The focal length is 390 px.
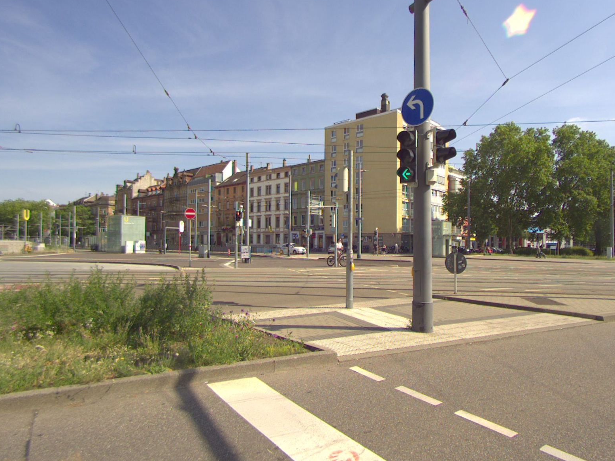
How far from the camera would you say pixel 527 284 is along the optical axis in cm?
1342

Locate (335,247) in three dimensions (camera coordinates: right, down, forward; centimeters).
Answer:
(186, 110, 2548)

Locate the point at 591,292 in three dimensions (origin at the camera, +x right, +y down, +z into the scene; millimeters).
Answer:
(7668, 1622, 10291)

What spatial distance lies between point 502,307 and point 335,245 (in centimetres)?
1685

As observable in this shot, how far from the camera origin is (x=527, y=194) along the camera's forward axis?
56.2 m

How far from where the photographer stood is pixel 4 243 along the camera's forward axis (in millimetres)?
38284

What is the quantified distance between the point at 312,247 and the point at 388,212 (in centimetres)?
1735

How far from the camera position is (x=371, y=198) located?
6649 centimetres

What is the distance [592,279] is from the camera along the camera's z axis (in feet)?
50.7

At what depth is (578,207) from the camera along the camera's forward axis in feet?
186

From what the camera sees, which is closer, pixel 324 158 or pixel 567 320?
pixel 567 320

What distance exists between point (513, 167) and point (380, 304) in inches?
2105

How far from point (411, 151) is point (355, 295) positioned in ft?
17.3

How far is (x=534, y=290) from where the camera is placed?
38.9 ft

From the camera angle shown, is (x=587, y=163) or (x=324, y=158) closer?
(x=587, y=163)

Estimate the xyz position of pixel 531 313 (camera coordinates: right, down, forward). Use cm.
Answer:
(456, 162, 778)

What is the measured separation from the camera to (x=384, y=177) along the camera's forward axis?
6487 cm

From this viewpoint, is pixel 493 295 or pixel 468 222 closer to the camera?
pixel 493 295

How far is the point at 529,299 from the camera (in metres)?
9.09

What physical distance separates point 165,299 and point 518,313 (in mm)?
6797

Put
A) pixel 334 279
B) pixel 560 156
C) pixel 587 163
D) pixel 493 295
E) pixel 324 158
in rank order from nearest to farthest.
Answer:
pixel 493 295 < pixel 334 279 < pixel 587 163 < pixel 560 156 < pixel 324 158

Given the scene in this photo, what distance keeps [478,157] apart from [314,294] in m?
63.7

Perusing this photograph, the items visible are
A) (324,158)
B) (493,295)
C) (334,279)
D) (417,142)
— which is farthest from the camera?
(324,158)
